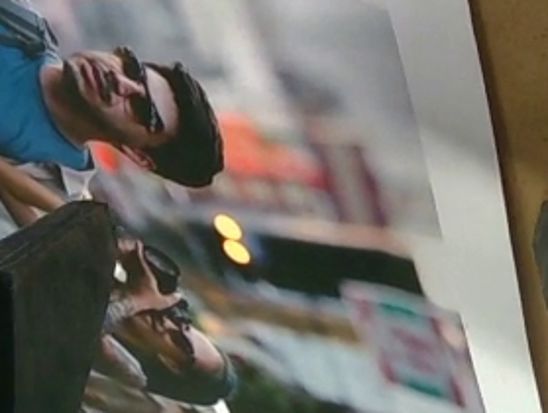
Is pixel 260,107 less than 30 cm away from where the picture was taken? Yes
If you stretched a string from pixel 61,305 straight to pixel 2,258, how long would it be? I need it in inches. 0.6 in
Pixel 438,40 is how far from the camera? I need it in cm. 13.5 cm
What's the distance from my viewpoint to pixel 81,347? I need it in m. 0.138 m
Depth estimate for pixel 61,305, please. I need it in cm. 12.8 cm
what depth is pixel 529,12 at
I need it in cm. 12.2 cm
